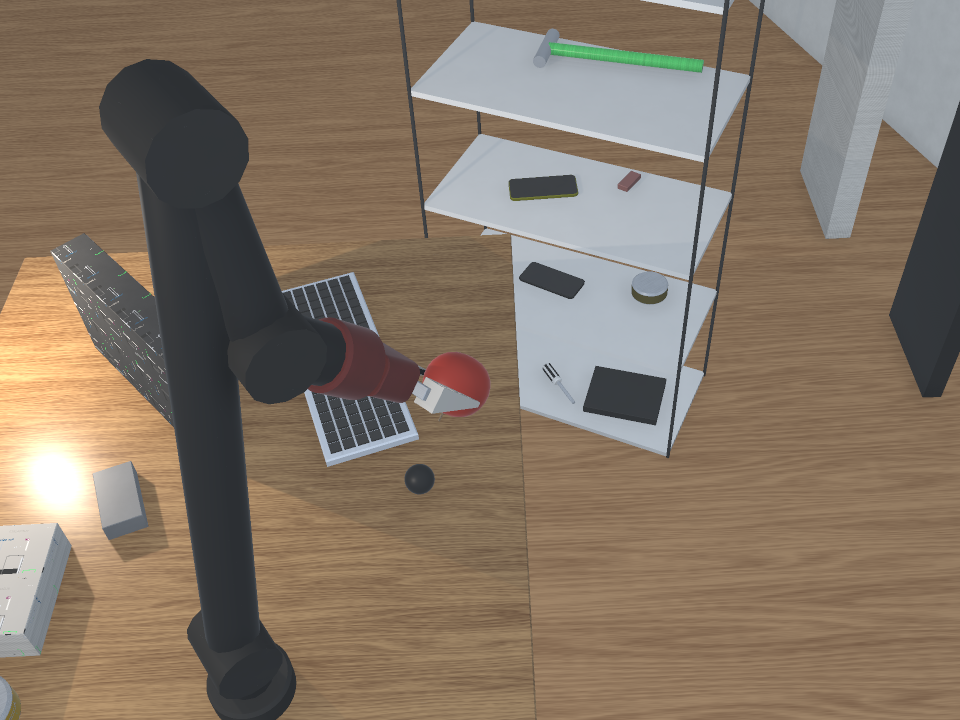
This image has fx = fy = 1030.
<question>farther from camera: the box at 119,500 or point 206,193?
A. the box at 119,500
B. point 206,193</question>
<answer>A. the box at 119,500</answer>
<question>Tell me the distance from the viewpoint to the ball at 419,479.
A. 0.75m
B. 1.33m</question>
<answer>B. 1.33m</answer>
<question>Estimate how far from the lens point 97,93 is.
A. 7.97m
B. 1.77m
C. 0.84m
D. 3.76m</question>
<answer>D. 3.76m</answer>
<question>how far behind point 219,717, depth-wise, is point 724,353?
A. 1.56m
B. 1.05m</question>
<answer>A. 1.56m</answer>
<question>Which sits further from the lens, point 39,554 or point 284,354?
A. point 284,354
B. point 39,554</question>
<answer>B. point 39,554</answer>
